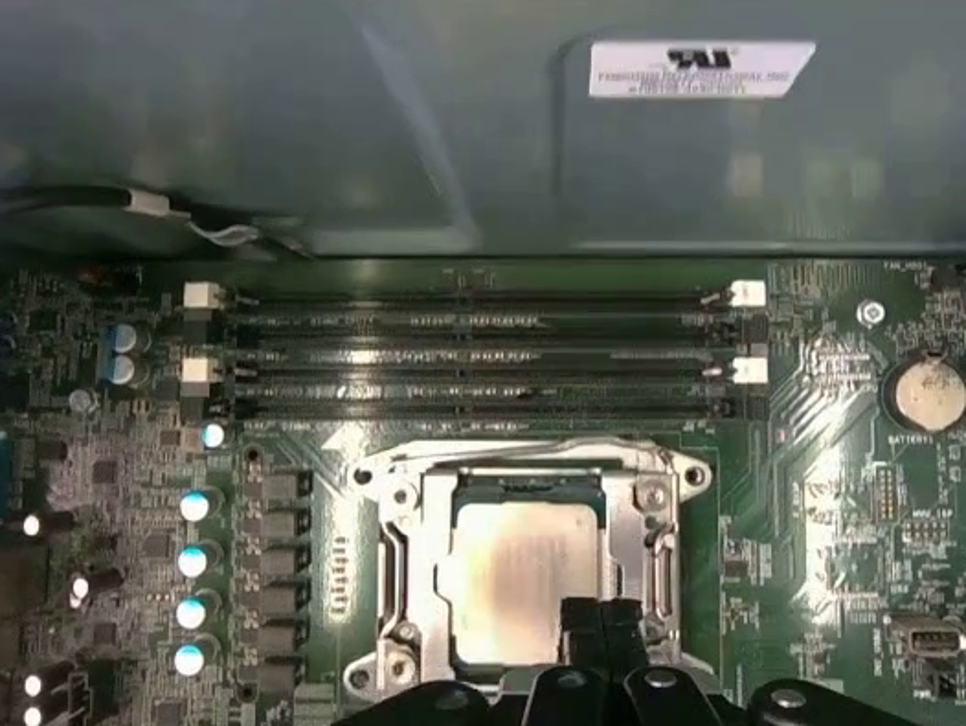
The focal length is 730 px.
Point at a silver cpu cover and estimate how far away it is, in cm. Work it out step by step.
Location: (498, 528)
Opposite edges: (379, 571), (678, 566)
Span in the image = √((678 − 379)² + (571 − 566)²) = 299 px
True span ≈ 8.2 cm
Depth = focal length × true span / span in the image = 730 × 8.2 / 299 = 20.0 cm
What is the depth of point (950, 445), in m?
0.208
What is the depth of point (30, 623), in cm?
20.3
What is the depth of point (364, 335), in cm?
20.9
